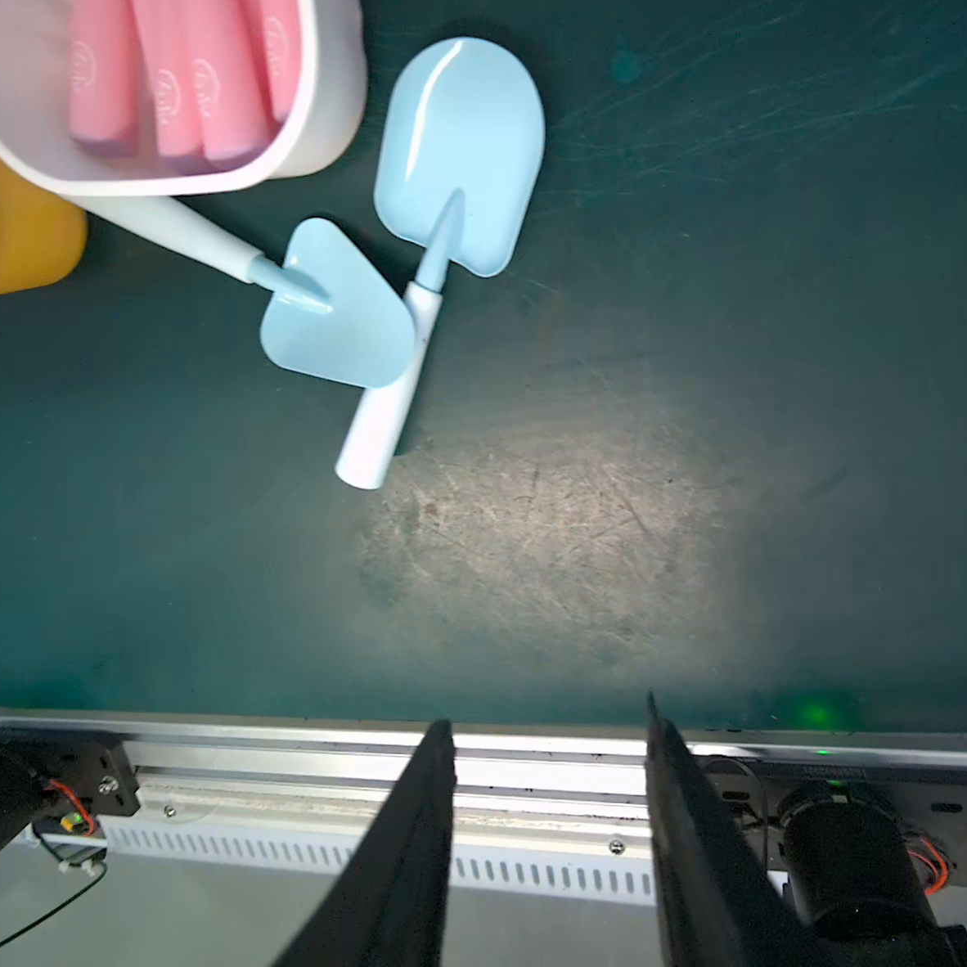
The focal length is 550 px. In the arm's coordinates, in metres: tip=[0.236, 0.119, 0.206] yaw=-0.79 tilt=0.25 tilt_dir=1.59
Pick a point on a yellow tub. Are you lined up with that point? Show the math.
Yellow tub: at (28, 228)
Spot straight below the gripper: (612, 441)
Error right in the picture ≈ -0.284 m
Error up in the picture ≈ 0.096 m
Picture right, in the arm's axes = (cos(yaw), sin(yaw)) = (cos(-0.79), sin(-0.79)) = (0.704, -0.710)
Picture up, in the arm's axes = (-sin(yaw), cos(yaw)) = (0.710, 0.704)
Move = error right × picture right + error up × picture up = -0.284 × (0.704, -0.710) + 0.096 × (0.710, 0.704) = (-0.132, 0.269) m
Goal = tip + move = (0.236, 0.119) + (-0.132, 0.269) = (0.104, 0.388) m
Length of the move = √((-0.132)² + 0.269²) = 0.300 m
Lined up (within 0.02 m)? 0.300 ≥ 0.02, so no
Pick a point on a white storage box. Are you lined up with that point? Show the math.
White storage box: at (1, 28)
Spot straight below the gripper: (612, 441)
Error right in the picture ≈ -0.257 m
Error up in the picture ≈ 0.167 m
Picture right, in the arm's axes = (cos(yaw), sin(yaw)) = (cos(-0.79), sin(-0.79)) = (0.704, -0.710)
Picture up, in the arm's axes = (-sin(yaw), cos(yaw)) = (0.710, 0.704)
Move = error right × picture right + error up × picture up = -0.257 × (0.704, -0.710) + 0.167 × (0.710, 0.704) = (-0.062, 0.300) m
Goal = tip + move = (0.236, 0.119) + (-0.062, 0.300) = (0.174, 0.419) m
Length of the move = √((-0.062)² + 0.300²) = 0.306 m
Lined up (within 0.02 m)? 0.306 ≥ 0.02, so no
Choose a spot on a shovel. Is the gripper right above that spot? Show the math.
Shovel: at (465, 116)
Spot straight below the gripper: (612, 441)
Error right in the picture ≈ -0.069 m
Error up in the picture ≈ 0.138 m
Picture right, in the arm's axes = (cos(yaw), sin(yaw)) = (cos(-0.79), sin(-0.79)) = (0.704, -0.710)
Picture up, in the arm's axes = (-sin(yaw), cos(yaw)) = (0.710, 0.704)
Move = error right × picture right + error up × picture up = -0.069 × (0.704, -0.710) + 0.138 × (0.710, 0.704) = (0.049, 0.146) m
Goal = tip + move = (0.236, 0.119) + (0.049, 0.146) = (0.285, 0.265) m
Length of the move = √(0.049² + 0.146²) = 0.154 m
Lined up (within 0.02 m)? 0.154 ≥ 0.02, so no
